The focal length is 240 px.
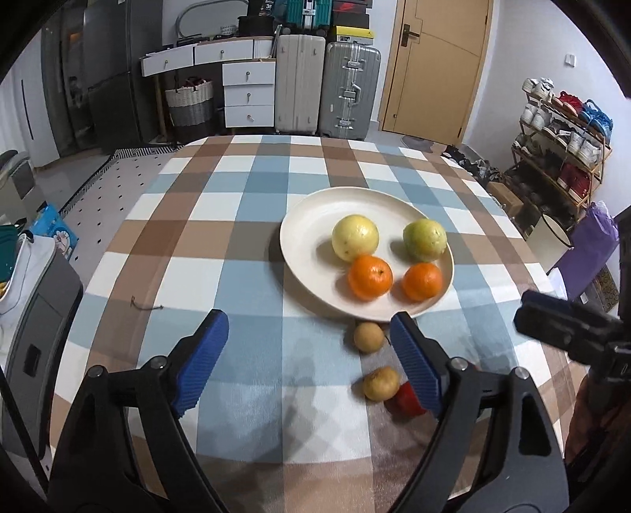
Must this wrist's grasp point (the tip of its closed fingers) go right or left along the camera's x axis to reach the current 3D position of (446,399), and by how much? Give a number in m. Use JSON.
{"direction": "right", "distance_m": 0.044}

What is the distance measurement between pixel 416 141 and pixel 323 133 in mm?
1140

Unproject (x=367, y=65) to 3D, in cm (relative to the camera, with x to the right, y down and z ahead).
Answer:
(39.8, -122.8, 127.2)

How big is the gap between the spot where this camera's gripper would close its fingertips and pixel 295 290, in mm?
105

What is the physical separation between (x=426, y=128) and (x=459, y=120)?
0.460 meters

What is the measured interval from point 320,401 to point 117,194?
66.23 inches

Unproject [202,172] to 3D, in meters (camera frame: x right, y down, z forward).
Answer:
(-0.187, -0.131, 0.384)

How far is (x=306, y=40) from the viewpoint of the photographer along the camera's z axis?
1.160 metres

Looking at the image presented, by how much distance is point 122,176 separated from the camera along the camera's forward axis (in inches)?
53.28

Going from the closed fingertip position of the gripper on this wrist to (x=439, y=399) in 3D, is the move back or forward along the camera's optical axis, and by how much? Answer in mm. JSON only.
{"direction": "back", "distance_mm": 73}

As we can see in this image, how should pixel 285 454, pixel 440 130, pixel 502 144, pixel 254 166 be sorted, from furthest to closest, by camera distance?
pixel 440 130 → pixel 502 144 → pixel 254 166 → pixel 285 454

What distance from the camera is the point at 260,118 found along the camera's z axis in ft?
5.325

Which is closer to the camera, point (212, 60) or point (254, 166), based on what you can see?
point (254, 166)

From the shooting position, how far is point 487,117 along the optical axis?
6.000 ft

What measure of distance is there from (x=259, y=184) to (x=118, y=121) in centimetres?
228.2

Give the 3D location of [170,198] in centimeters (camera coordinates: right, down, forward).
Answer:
(-21.2, -7.4, 32.5)

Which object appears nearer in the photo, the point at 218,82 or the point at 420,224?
the point at 420,224

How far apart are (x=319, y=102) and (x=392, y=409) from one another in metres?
1.827

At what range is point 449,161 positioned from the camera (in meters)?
0.549

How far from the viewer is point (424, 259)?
24.6 cm

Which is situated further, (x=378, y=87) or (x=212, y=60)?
(x=378, y=87)

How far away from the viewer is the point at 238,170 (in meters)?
0.390

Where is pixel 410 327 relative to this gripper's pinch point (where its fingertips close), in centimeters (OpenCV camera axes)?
(4.4, 0.0, -3.7)

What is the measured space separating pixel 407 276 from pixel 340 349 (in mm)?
95

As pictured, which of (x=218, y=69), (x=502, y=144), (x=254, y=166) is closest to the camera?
(x=254, y=166)

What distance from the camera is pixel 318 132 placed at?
5.665 ft

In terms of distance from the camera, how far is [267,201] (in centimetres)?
33.4
